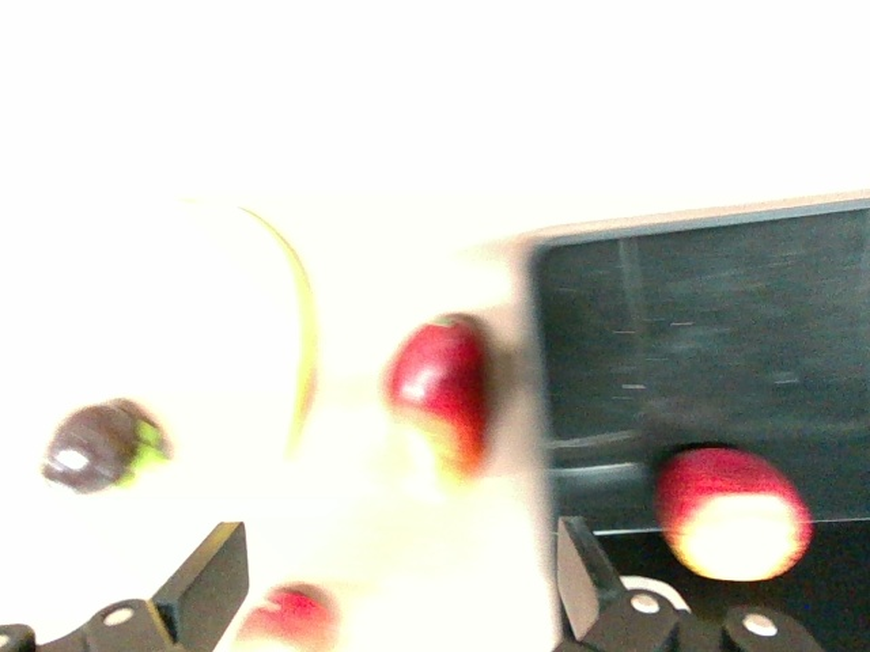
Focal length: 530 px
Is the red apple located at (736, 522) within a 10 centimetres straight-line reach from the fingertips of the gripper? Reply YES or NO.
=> NO
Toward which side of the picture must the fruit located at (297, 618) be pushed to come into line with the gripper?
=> Right
